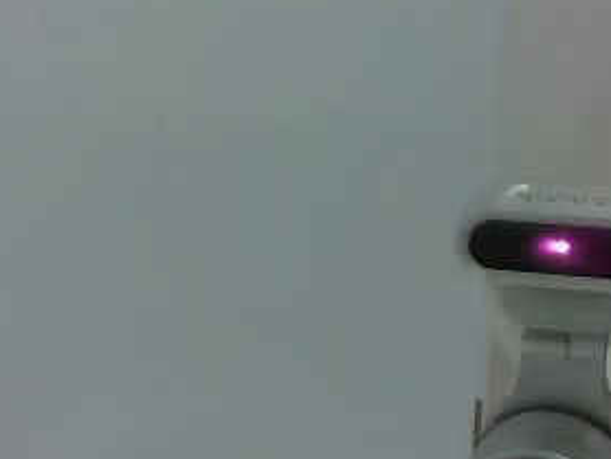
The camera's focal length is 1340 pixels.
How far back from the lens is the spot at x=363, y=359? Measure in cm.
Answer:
The camera sees the spot at x=363, y=359 at a depth of 81.0 cm.
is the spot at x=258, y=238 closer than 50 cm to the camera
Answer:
No.
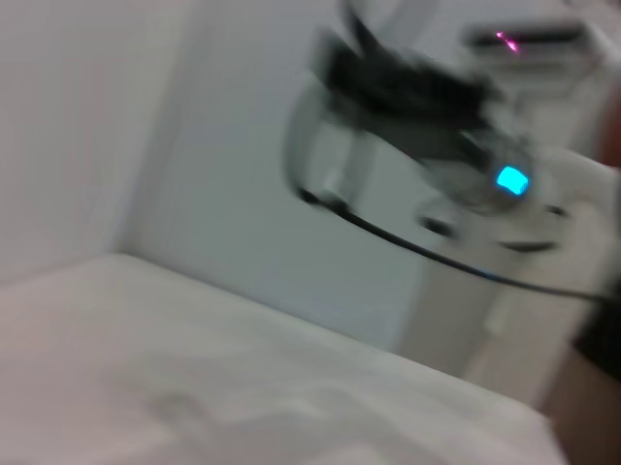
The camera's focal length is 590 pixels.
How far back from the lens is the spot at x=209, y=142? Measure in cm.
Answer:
The camera sees the spot at x=209, y=142 at a depth of 73.8 cm.
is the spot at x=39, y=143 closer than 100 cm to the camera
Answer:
Yes.
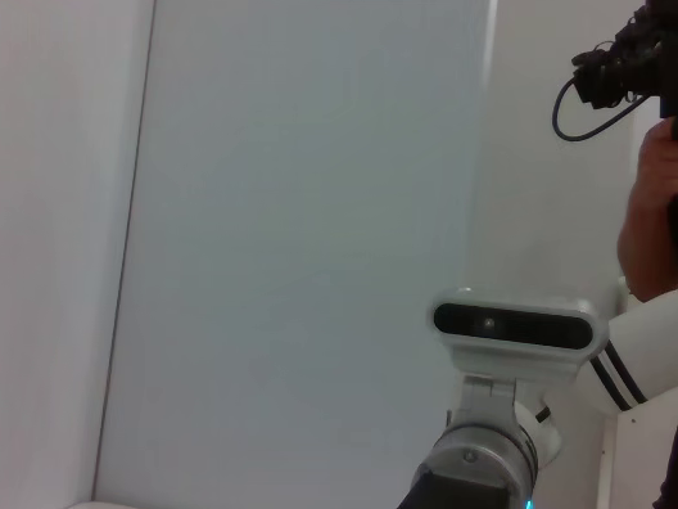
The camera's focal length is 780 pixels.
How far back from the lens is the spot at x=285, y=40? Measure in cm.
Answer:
The camera sees the spot at x=285, y=40 at a depth of 87.1 cm.
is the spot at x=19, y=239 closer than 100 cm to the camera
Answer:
Yes.
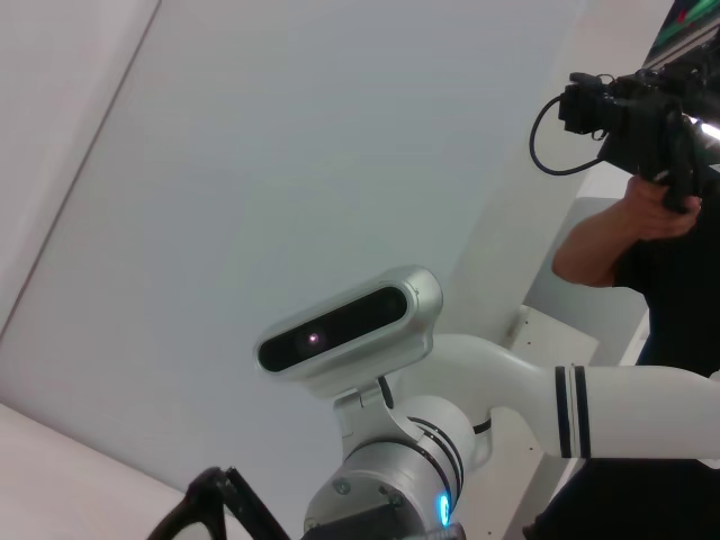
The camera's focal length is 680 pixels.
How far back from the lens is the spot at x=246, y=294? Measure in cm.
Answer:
The camera sees the spot at x=246, y=294 at a depth of 68.9 cm.
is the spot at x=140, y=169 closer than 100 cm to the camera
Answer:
Yes.
